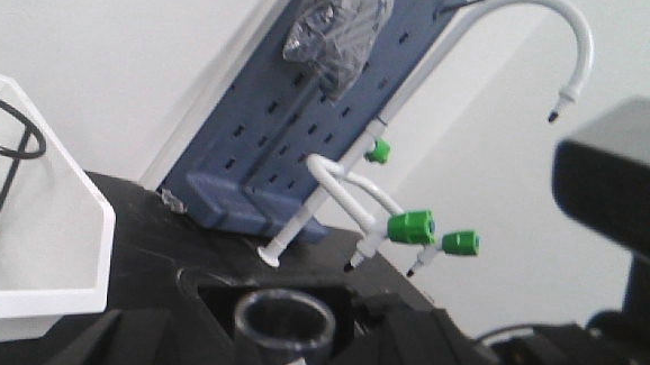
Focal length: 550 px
the green-capped tap at (x=411, y=228) aperture needed: 3.6 centimeters
length of the green-capped tap at (x=411, y=228): 5.6 centimeters
